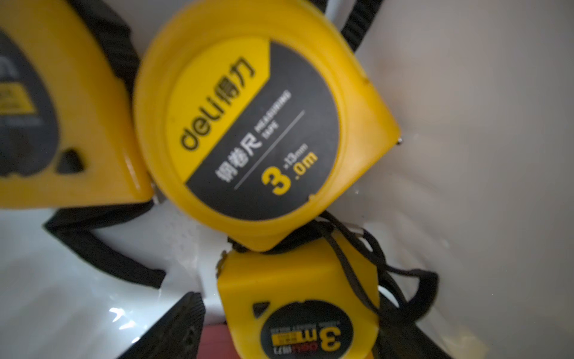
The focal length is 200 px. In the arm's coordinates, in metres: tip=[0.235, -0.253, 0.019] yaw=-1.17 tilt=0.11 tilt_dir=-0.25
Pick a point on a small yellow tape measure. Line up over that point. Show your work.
Small yellow tape measure: pixel (298, 311)
Spot straight below the gripper: (283, 301)
Error right in the picture ≈ 0.004 m
Error up in the picture ≈ 0.018 m, ignoring height (the point only appears below the landing spot because of the viewpoint)
Picture right, in the arm's axes = (cos(yaw), sin(yaw)) = (cos(-1.17), sin(-1.17)) = (0.390, -0.921)
Picture up, in the arm's axes = (-sin(yaw), cos(yaw)) = (0.921, 0.390)
Move = error right × picture right + error up × picture up = 0.004 × (0.390, -0.921) + 0.018 × (0.921, 0.390) = (0.018, 0.003) m
New position = tip + move = (0.235, -0.253) + (0.018, 0.003) = (0.253, -0.250) m
Length of the move = √(0.018² + 0.003²) = 0.018 m
Already lined up (within 0.02 m)? 0.018 < 0.02, so yes
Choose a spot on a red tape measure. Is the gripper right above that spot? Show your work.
Red tape measure: pixel (214, 341)
Spot straight below the gripper: (283, 301)
Error right in the picture ≈ -0.035 m
Error up in the picture ≈ -0.023 m
Picture right, in the arm's axes = (cos(yaw), sin(yaw)) = (cos(-1.17), sin(-1.17)) = (0.390, -0.921)
Picture up, in the arm's axes = (-sin(yaw), cos(yaw)) = (0.921, 0.390)
Move = error right × picture right + error up × picture up = -0.035 × (0.390, -0.921) + (-0.023) × (0.921, 0.390) = (-0.035, 0.023) m
New position = tip + move = (0.235, -0.253) + (-0.035, 0.023) = (0.200, -0.230) m
Length of the move = √((-0.035)² + 0.023²) = 0.042 m
Lined up (within 0.02 m)? 0.042 ≥ 0.02, so no
